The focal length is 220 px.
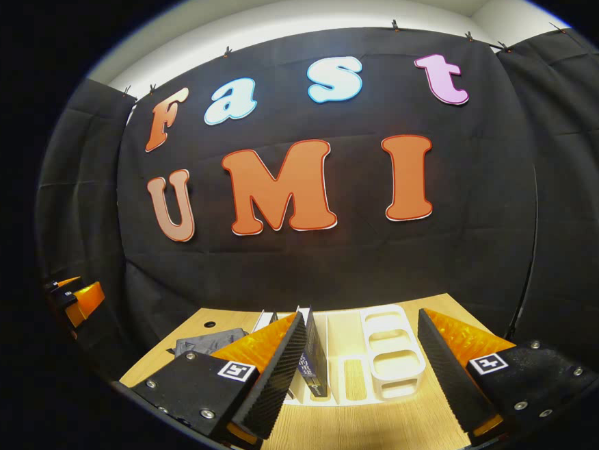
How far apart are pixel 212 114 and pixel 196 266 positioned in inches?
28.45

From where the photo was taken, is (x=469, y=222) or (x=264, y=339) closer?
(x=264, y=339)

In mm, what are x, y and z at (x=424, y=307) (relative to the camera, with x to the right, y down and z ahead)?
(465, 372, 697)

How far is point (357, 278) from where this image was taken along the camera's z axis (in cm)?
78.4

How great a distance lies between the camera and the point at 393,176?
67.1cm

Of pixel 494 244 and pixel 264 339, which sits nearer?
pixel 264 339

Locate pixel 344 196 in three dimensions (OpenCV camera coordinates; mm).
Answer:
(148, -109, 717)

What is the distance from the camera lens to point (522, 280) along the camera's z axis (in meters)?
0.610

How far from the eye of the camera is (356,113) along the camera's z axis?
64.2cm

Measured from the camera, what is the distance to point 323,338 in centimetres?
50.6

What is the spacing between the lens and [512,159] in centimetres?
53.2

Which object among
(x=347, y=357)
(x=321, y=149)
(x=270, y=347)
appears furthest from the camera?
(x=321, y=149)

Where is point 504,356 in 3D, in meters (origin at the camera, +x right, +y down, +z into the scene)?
(0.078, 0.065, 0.043)

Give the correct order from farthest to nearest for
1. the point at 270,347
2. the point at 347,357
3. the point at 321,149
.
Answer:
the point at 321,149 > the point at 347,357 > the point at 270,347

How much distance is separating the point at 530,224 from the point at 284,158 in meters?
1.092

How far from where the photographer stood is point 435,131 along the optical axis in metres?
0.602

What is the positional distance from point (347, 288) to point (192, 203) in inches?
28.78

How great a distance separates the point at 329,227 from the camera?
2.439ft

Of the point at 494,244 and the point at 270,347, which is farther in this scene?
the point at 494,244

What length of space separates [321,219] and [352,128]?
36.8cm

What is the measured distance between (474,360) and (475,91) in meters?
1.027

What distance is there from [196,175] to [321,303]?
77.0 centimetres

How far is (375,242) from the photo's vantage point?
73.5 centimetres
